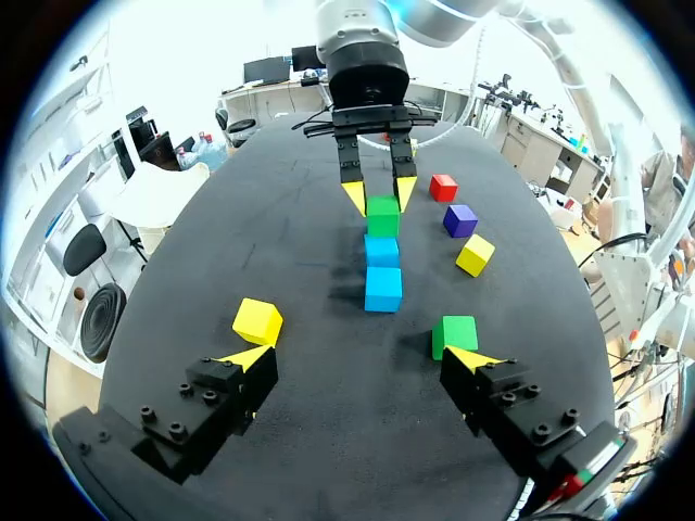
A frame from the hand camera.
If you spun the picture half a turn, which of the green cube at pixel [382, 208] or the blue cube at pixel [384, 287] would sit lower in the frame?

the green cube

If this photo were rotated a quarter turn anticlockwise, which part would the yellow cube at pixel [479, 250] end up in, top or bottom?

top

